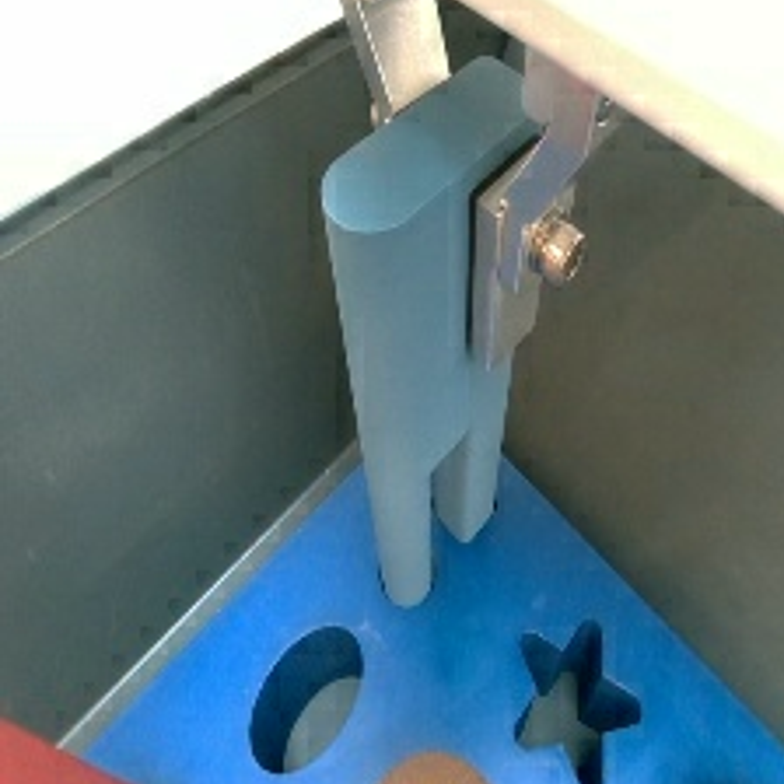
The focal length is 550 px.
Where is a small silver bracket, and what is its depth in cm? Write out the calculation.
Location: (393, 22)
Opposite edges: (355, 39), (436, 15)
Size in the image = sqrt((436 - 355)**2 + (39 - 15)**2) = 84 px
Actual size ~ 2.0 cm
Depth = focal length * actual size / size in the image = 550 * 2.0 / 84 = 13.1 cm
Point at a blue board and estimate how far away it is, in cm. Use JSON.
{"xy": [453, 673], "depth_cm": 20.1}
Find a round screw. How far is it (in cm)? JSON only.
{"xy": [558, 250], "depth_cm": 11.5}
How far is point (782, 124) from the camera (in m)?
0.060
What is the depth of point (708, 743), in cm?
18.8
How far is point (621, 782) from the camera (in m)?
0.184
